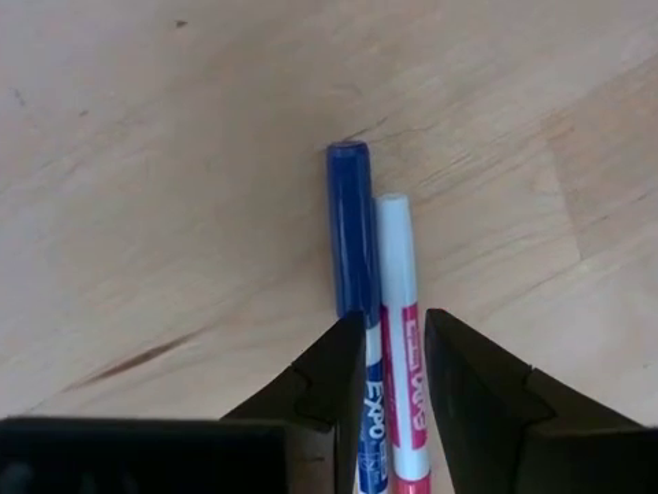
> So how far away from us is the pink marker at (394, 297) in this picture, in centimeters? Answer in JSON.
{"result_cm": 10.9}
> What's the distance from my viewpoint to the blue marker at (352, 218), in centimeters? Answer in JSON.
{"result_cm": 10.2}
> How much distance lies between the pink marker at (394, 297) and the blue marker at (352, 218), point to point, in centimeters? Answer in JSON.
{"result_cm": 2.2}
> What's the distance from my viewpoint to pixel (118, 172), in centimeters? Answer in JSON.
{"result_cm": 10.0}
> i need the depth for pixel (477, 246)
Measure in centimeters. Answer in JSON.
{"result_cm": 12.5}
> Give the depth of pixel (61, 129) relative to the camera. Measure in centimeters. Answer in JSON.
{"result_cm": 9.5}
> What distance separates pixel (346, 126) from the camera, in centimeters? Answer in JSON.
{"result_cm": 10.6}
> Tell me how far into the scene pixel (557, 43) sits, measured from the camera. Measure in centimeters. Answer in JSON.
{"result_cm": 10.9}
